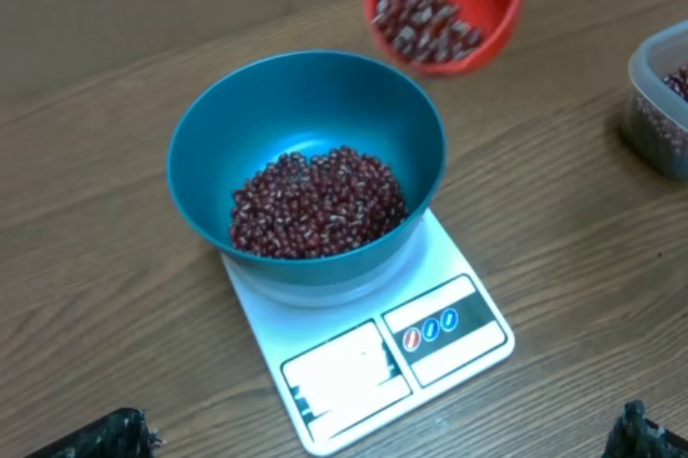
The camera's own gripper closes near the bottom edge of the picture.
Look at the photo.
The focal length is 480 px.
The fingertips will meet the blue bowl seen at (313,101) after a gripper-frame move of 5 centimetres to the left, 3 centimetres up and 30 centimetres forward.
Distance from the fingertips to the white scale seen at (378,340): 22 centimetres.
